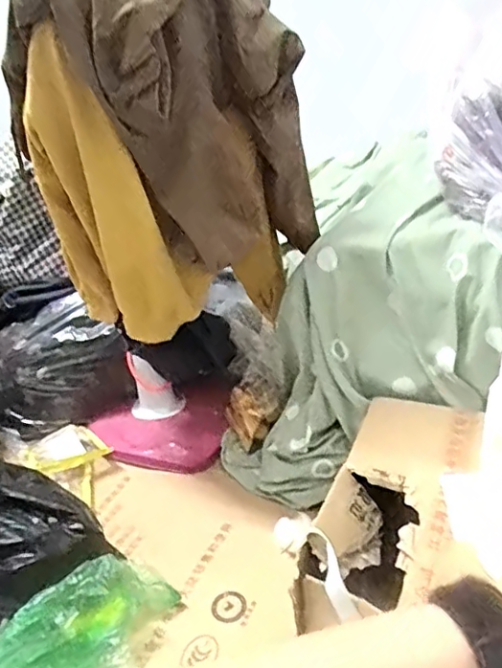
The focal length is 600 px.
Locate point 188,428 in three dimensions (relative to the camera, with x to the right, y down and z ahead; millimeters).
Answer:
(-165, 248, 1578)

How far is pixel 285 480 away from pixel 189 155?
0.683m

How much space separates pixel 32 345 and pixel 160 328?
1.434 ft

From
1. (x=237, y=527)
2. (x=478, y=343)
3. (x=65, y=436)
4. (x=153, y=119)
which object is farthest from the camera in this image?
(x=65, y=436)

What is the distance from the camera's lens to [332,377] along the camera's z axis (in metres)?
1.229

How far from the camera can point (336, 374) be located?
121.9cm

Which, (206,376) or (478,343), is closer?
(478,343)

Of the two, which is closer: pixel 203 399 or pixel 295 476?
pixel 295 476

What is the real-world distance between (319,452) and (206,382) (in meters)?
0.403

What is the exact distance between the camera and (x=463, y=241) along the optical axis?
106.2cm

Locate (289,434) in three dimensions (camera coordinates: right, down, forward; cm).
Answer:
(8.2, 21.5, 128.4)

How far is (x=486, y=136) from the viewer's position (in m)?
1.001

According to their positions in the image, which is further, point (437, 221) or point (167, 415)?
point (167, 415)

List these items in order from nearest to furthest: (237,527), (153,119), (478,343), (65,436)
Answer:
(153,119) → (478,343) → (237,527) → (65,436)

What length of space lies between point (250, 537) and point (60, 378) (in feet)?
2.066

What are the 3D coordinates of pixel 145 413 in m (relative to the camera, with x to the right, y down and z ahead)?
(-0.277, 0.210, 1.573)

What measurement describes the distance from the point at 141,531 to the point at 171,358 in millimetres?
433

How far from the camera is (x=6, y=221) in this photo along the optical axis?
1703 millimetres

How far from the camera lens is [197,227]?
114.0 centimetres

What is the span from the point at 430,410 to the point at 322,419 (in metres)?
0.222

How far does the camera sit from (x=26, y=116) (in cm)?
100.7

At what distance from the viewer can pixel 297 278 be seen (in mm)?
1224

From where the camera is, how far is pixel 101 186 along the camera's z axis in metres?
1.082
